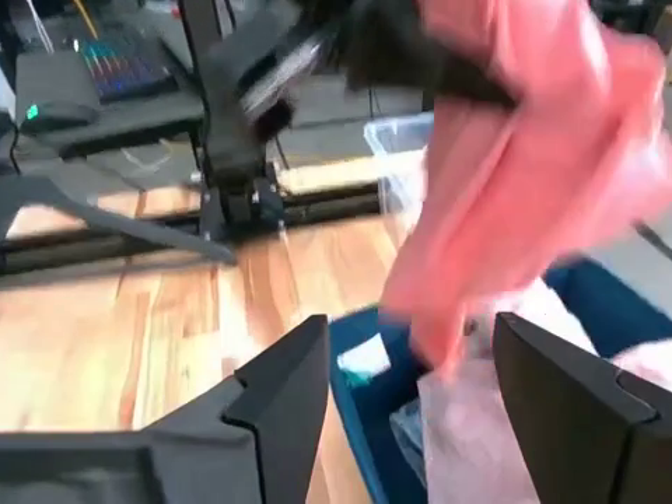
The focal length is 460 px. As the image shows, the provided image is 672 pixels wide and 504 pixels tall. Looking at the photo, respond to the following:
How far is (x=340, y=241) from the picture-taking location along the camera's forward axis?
2.255 feet

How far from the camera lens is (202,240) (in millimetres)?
644

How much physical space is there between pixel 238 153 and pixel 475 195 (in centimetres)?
45.3

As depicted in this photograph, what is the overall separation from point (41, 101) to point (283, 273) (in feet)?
2.229

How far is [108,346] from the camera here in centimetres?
55.5

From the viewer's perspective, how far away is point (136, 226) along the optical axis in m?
0.619

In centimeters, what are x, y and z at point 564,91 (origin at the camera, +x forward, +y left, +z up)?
(18.5, -9.8, 6.8)

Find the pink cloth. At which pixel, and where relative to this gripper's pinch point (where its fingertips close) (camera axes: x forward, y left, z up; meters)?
(535,168), offset (0.093, -0.071, 0.057)

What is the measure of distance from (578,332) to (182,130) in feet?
2.739

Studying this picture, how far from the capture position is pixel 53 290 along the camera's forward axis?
64.0 cm

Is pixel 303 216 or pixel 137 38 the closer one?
pixel 303 216

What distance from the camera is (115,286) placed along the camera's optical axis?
639mm

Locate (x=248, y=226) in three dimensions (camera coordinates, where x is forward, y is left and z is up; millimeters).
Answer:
(698, 129, 39)

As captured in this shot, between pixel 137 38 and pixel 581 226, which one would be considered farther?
pixel 137 38

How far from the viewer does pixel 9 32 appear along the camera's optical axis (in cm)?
299.5

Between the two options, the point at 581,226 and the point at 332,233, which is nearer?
the point at 581,226

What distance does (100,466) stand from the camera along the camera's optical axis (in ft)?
0.119

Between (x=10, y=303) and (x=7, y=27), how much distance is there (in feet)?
10.486
